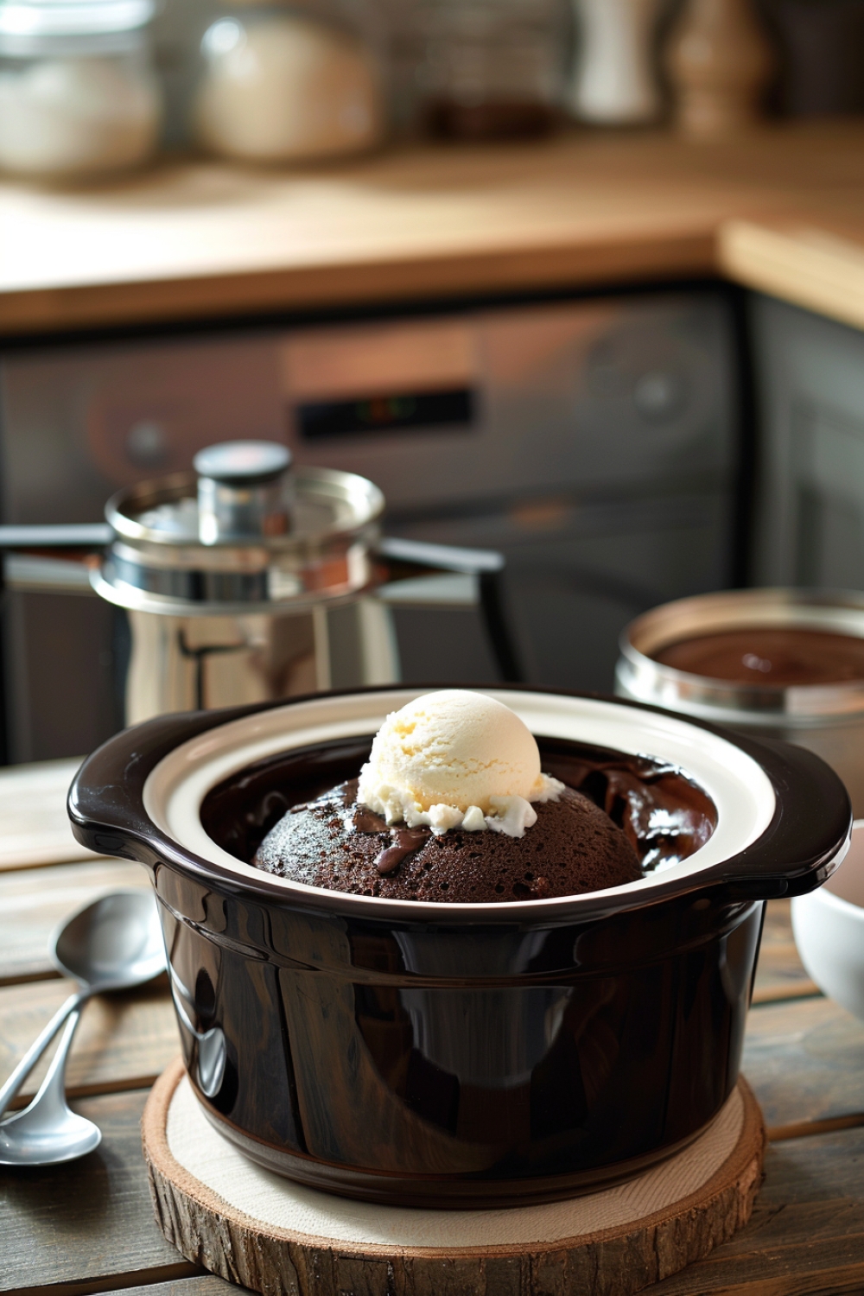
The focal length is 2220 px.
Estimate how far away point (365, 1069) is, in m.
0.70
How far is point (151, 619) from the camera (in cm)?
98.6
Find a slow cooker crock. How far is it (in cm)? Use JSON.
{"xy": [457, 980], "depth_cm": 67.4}
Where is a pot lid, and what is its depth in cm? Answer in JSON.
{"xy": [240, 536], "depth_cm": 103.0}
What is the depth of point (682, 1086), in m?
0.72
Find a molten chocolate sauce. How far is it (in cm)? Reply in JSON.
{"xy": [578, 765], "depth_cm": 79.9}
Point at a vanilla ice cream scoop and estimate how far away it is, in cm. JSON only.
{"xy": [456, 766], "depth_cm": 74.2}
